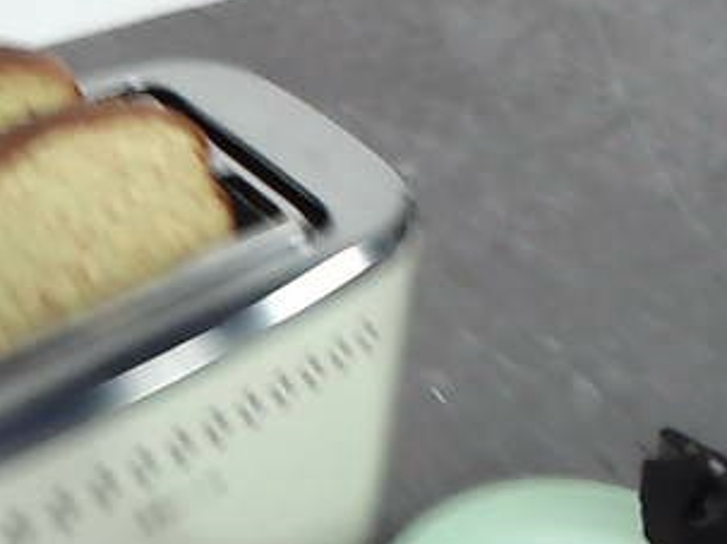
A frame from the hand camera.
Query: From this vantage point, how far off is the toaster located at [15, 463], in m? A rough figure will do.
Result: Depth: 0.28 m.
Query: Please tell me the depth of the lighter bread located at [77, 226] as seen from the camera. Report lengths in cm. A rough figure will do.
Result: Estimated at 32 cm.
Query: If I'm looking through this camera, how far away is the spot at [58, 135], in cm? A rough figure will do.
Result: 31 cm, roughly.
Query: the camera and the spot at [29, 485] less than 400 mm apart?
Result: yes
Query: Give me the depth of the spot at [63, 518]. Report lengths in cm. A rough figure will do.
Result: Roughly 31 cm.
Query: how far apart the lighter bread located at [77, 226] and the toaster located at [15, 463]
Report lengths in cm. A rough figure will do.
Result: Close to 7 cm.
